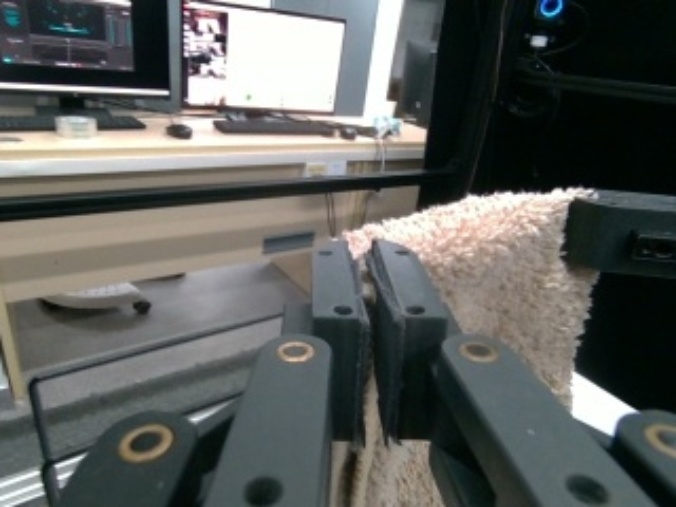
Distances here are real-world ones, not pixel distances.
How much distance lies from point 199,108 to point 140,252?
0.584m

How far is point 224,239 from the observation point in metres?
1.499

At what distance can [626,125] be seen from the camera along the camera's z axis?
1.268 meters

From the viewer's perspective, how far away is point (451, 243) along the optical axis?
0.149 metres

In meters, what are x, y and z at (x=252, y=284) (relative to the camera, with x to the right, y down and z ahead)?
(-0.396, 0.140, 2.089)

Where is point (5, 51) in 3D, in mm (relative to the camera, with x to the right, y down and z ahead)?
(-953, -578, 1251)

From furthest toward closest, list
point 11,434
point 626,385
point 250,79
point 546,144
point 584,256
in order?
point 250,79
point 546,144
point 626,385
point 11,434
point 584,256

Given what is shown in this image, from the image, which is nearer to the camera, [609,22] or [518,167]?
[609,22]

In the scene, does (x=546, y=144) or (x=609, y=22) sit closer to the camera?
(x=609, y=22)

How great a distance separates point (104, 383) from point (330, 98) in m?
1.334

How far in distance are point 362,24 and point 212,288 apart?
89.92 inches

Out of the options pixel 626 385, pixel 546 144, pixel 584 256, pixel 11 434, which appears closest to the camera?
pixel 584 256

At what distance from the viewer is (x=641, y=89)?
1167 millimetres

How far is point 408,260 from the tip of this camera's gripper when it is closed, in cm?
2.0

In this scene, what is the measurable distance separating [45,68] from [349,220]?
1103 millimetres

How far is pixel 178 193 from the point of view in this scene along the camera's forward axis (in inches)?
39.21

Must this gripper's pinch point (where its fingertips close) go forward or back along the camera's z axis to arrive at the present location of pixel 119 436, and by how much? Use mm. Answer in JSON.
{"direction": "back", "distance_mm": 59}

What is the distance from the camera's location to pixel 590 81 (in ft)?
4.155

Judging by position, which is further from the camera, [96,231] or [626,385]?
[626,385]

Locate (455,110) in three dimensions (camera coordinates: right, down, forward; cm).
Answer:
(36.5, -44.8, 145.8)

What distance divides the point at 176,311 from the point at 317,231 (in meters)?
0.660

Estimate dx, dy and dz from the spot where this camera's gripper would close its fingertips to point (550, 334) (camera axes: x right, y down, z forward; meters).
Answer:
(0.077, 0.024, 0.065)

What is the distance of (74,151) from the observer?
1106 millimetres

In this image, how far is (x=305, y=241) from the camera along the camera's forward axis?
1.697 m

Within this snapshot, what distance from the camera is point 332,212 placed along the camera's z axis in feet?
5.542

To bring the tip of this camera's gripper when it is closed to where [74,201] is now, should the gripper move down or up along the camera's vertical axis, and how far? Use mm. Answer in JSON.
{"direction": "up", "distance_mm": 110}

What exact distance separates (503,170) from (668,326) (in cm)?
64.6
